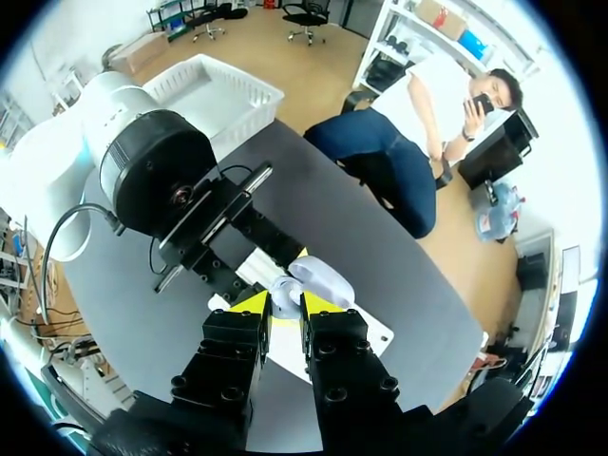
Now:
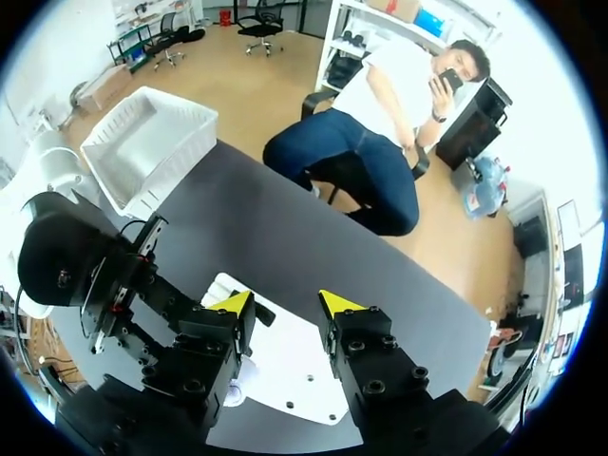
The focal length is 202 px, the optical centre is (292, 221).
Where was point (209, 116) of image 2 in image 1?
[273, 94]
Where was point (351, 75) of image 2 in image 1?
[391, 80]
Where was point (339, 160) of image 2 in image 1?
[371, 157]
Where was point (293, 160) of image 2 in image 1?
[329, 149]
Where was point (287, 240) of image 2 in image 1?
[329, 218]
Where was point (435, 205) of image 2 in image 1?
[449, 219]
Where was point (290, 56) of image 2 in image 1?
[331, 49]
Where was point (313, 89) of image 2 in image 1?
[352, 86]
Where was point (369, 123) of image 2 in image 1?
[403, 128]
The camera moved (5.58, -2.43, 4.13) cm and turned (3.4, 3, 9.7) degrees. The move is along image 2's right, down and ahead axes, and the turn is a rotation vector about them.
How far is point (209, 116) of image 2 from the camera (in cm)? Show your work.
Match in image 1: (273, 94)
Lens distortion: too large to triangulate
Estimated depth: about 31.0 cm
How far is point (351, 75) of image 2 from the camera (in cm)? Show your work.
Match in image 1: (391, 80)
Lens distortion: too large to triangulate
Estimated depth: about 128.9 cm
